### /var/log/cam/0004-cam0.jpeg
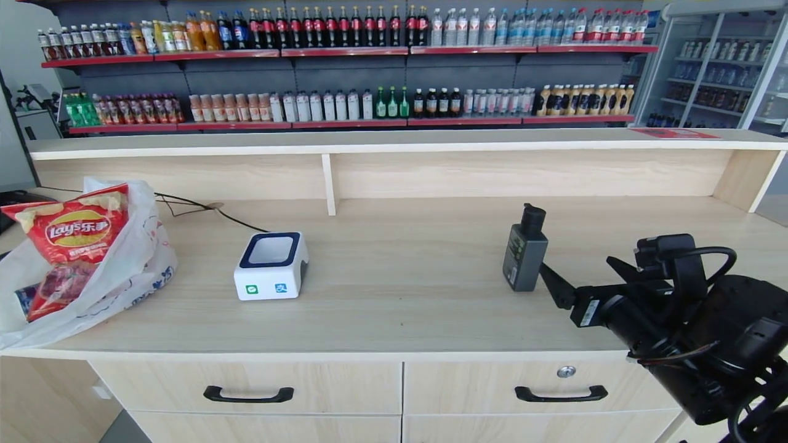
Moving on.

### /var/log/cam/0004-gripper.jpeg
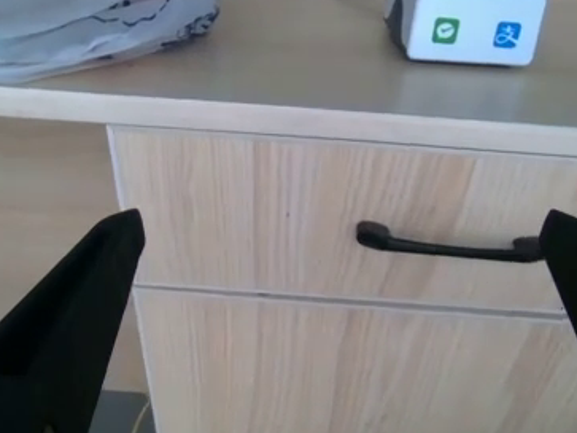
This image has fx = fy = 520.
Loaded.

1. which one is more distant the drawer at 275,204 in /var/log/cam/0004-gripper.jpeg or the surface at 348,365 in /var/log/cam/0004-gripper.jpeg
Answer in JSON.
{"result": "surface at 348,365 in /var/log/cam/0004-gripper.jpeg"}
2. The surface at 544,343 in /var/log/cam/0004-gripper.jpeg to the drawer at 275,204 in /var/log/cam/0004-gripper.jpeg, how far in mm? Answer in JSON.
{"result_mm": 249}
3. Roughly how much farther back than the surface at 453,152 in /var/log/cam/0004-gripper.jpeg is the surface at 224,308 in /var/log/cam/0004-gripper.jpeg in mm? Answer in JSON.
{"result_mm": 93}
